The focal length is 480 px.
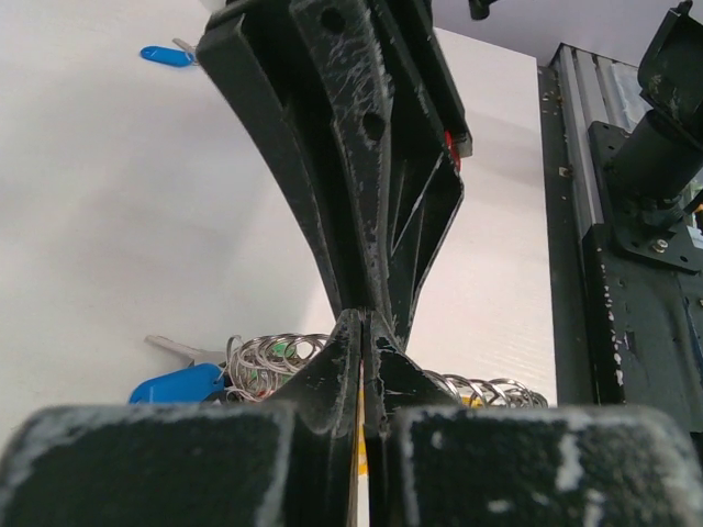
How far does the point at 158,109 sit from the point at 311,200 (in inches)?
11.01

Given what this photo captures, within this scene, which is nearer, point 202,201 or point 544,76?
point 202,201

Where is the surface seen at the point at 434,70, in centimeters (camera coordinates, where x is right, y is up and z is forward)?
(3.2, 7.4, 18.2)

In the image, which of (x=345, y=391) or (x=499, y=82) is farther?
(x=499, y=82)

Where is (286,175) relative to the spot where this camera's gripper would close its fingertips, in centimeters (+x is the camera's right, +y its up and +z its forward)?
(-2.7, 5.0, 2.2)

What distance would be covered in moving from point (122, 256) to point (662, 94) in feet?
1.294

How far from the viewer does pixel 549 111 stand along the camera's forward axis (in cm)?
53.6

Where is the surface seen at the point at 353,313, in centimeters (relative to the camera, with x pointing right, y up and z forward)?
(0.1, -1.5, 14.2)

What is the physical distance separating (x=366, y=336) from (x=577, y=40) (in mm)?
672

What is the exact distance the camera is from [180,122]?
1.249 ft

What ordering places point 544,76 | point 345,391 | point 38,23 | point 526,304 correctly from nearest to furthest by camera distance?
point 345,391
point 526,304
point 38,23
point 544,76

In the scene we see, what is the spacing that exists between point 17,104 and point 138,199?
0.459ft

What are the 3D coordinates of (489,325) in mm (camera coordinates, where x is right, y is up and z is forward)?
(88, -40, 298)

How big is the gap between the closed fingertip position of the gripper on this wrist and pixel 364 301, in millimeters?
24

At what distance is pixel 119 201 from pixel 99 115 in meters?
0.100

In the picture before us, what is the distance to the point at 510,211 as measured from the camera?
380 millimetres

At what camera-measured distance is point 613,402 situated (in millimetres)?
277

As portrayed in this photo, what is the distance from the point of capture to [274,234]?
1.042 ft

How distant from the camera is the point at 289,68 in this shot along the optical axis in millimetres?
163

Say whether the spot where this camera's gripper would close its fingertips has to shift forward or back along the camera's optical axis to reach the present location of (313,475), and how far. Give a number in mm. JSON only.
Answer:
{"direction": "back", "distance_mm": 103}

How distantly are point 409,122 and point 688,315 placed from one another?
0.278 m

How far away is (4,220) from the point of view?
0.947 feet

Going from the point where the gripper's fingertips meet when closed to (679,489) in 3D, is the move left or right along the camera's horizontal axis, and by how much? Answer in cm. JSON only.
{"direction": "right", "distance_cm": 1.7}

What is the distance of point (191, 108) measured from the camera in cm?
39.5

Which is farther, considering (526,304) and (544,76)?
(544,76)

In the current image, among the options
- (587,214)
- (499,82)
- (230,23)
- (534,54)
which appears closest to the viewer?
(230,23)

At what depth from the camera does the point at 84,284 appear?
268 mm
